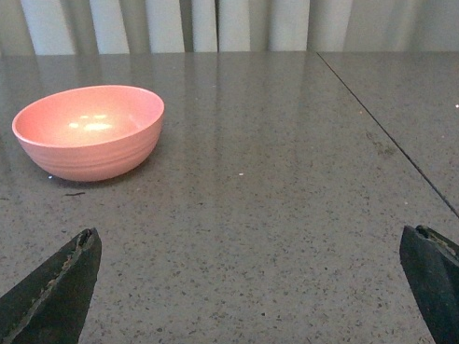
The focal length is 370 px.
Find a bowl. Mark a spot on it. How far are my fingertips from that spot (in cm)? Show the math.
Where the fingertips would meet: at (238, 236), depth ≈ 10.0 cm
Bowl: at (91, 133), depth ≈ 40.2 cm
Ahead = object depth − fingertip depth = 40.2 − 10.0 = 30.2 cm
Right of the fingertips ≈ -13.5 cm
Down from the fingertips ≈ -4.3 cm
Distance = √(ahead² + right² + down²) = √(30.2² + (-13.5)² + (-4.3)²) = 33.4 cm
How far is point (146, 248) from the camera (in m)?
0.27
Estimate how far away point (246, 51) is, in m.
0.71
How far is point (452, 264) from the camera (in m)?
0.08
